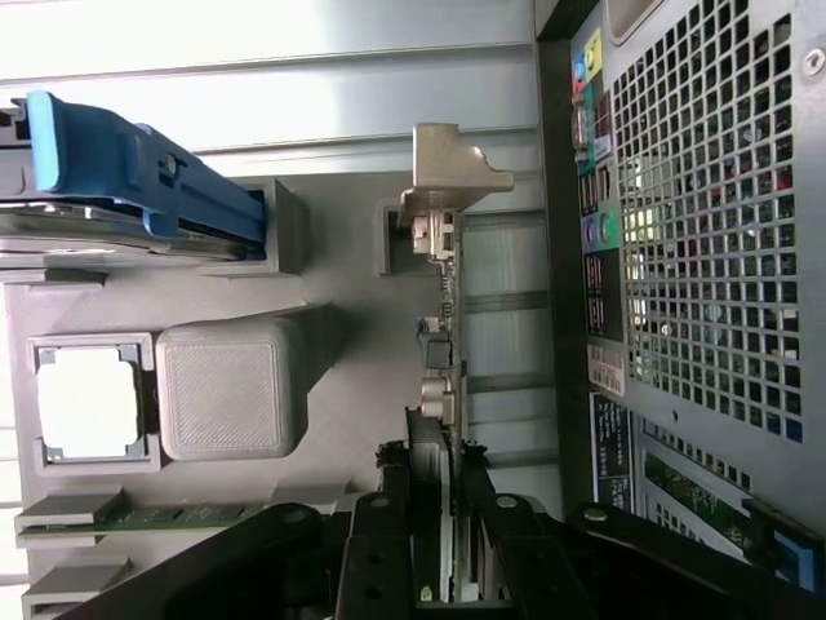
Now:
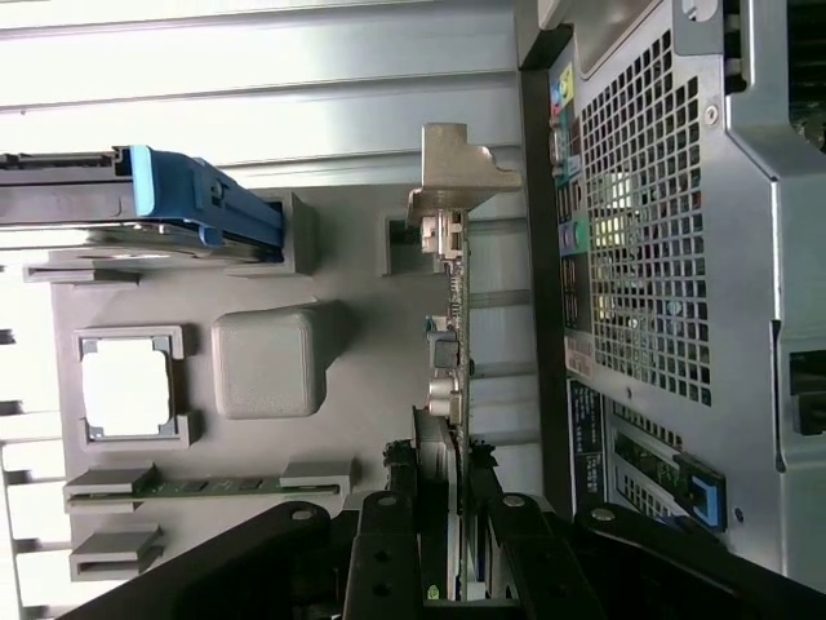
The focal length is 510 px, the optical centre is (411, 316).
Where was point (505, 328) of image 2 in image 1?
[518, 335]
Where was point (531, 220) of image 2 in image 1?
[549, 212]
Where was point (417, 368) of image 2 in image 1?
[420, 380]
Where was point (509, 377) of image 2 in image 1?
[522, 390]
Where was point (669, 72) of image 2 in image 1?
[743, 16]
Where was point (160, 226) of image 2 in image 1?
[86, 209]
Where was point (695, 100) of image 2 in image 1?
[785, 46]
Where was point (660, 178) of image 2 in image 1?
[726, 154]
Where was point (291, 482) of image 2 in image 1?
hidden
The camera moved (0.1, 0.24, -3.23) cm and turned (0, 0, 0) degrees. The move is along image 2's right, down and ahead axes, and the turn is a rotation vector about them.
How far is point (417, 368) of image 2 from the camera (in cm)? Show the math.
Same point in image 1: (420, 380)
Lens distortion: small
Corrected for the turn = (420, 380) rotated by (0, 0, 0) degrees = (420, 380)
Shift in y = 380 - 368 = 12 px
Pixels from centre = 380 - 316 = 64 px
Depth = (focal length * move down - pixels from centre * move ahead) / shift = (510 * 0.24 - 64 * (-3.23)) / 12 = (122.4 - (-206.72)) / 12 = 329.12 / 12 = 27.4 cm
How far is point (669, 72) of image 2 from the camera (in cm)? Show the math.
Same point in image 1: (743, 16)
Lens distortion: small
Corrected for the turn = (743, 16) rotated by (0, 0, 0) degrees = (743, 16)
Shift in x = 743 - 669 = 74 px
Pixels from centre = 743 - 411 = 332 px
Depth = (focal length * move right - pixels from centre * move ahead) / shift = (510 * 0.1 - 332 * (-3.23)) / 74 = (51 - (-1072.36)) / 74 = 1123.36 / 74 = 15.2 cm
